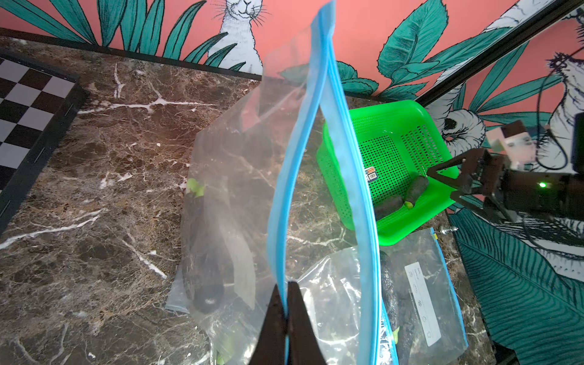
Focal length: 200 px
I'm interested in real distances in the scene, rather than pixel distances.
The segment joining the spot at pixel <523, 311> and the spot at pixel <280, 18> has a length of 895 mm.
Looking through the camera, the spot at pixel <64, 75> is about 313 mm away.
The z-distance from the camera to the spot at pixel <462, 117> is 658 mm.
